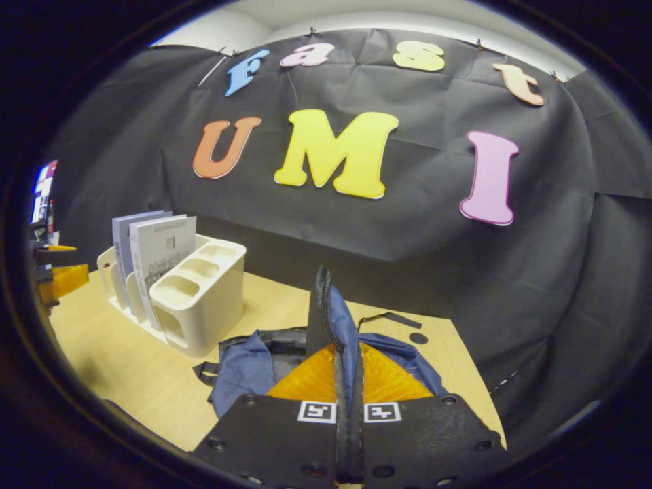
Question: Can you tell me which is farther away, point (280, 236) or point (261, 319)?
Answer: Comparing point (261, 319) and point (280, 236), the more distant object is point (280, 236).

Question: Give the depth of point (401, 278) relative to the camera.
Answer: The distance between the camera and point (401, 278) comes out to 613 mm.

Question: Let me know the depth of point (450, 322).
Answer: The distance between the camera and point (450, 322) comes out to 605 mm.

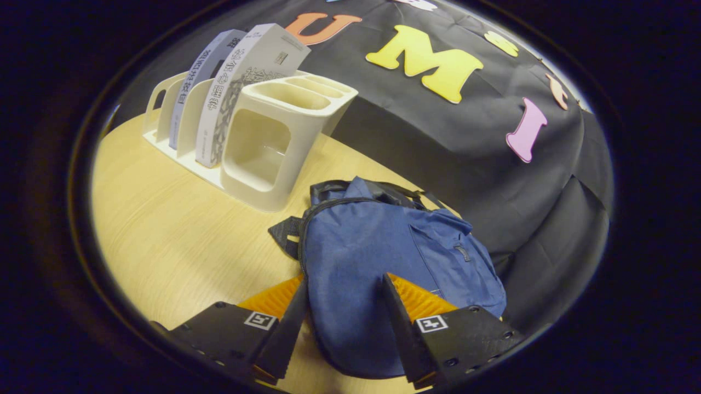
Question: Can you tell me which is farther away, point (228, 299) or point (275, 86)?
Answer: Comparing point (275, 86) and point (228, 299), the more distant object is point (275, 86).

Question: Give the depth of point (239, 187) relative to the camera.
Answer: The distance between the camera and point (239, 187) comes out to 207 mm.

Question: Let me know the depth of point (263, 324).
Answer: The distance between the camera and point (263, 324) comes out to 60 mm.

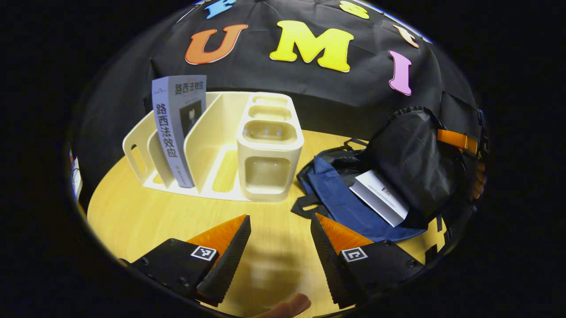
Question: Can you tell me which is farther away, point (260, 205) or point (285, 150)?
Answer: Comparing point (285, 150) and point (260, 205), the more distant object is point (260, 205).

Question: Give the depth of point (230, 61) relative to the camera.
Answer: The distance between the camera and point (230, 61) comes out to 413 mm.

Question: Let me know the depth of point (379, 179).
Answer: The distance between the camera and point (379, 179) comes out to 300 mm.

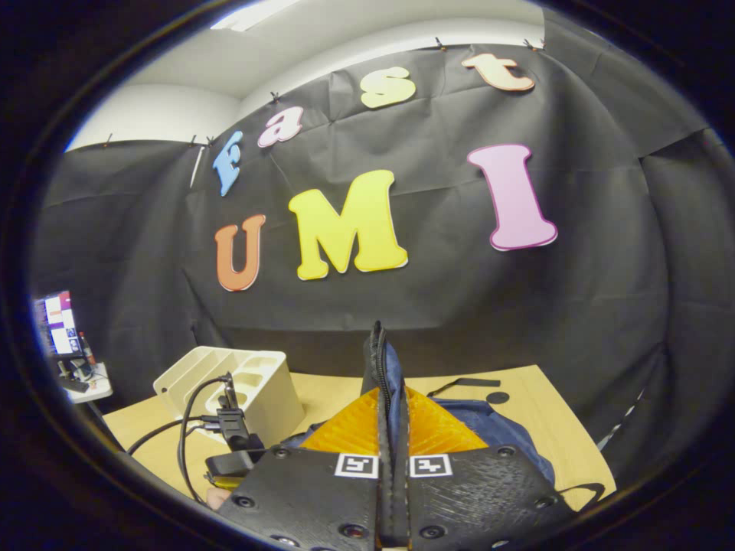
Question: Can you tell me which is farther away, point (386, 296) or point (203, 229)?
Answer: Comparing point (203, 229) and point (386, 296), the more distant object is point (203, 229).

Question: Give the depth of point (360, 413) relative to the camera.
Answer: The distance between the camera and point (360, 413) comes out to 103 mm.

Question: Let me know the depth of point (295, 432).
Answer: The distance between the camera and point (295, 432) comes out to 432 mm.

